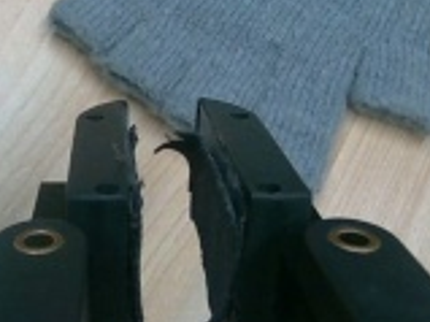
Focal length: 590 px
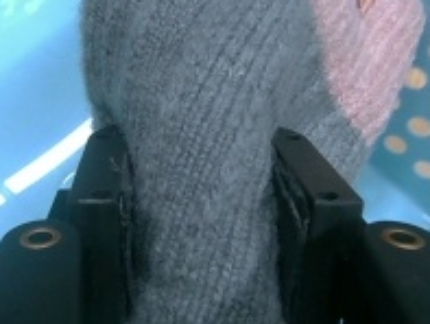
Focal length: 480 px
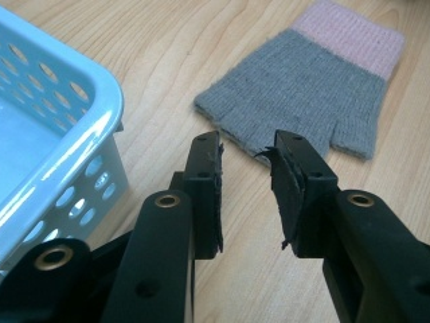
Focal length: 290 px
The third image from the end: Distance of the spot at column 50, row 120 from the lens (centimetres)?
Approx. 16.2 cm.
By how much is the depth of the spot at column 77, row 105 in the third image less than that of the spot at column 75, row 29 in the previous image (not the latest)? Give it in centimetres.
9.4 cm.
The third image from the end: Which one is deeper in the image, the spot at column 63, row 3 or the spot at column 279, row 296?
The spot at column 63, row 3.
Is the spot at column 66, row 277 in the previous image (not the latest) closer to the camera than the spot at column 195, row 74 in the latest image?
Yes.
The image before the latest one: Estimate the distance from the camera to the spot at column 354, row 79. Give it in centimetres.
Approx. 11.9 cm.
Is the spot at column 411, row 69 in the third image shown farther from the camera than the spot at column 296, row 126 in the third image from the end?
Yes.
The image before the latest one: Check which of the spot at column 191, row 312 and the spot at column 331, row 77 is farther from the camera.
The spot at column 331, row 77.
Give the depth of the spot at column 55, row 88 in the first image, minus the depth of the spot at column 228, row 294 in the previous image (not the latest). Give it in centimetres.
8.3 cm.
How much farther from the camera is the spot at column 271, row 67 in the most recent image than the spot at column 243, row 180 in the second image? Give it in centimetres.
12.0 cm.
